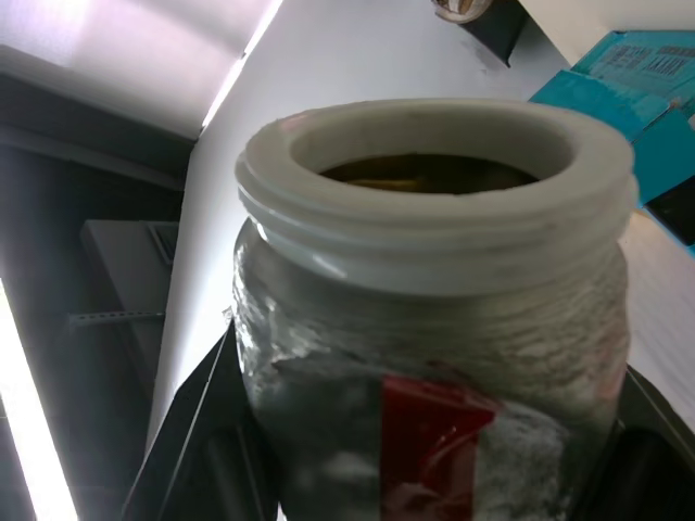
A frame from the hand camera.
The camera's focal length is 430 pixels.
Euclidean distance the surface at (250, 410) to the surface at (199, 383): 11 mm
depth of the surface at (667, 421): 60 mm
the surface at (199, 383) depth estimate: 66 mm
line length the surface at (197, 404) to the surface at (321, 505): 23 mm
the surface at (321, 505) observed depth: 60 mm
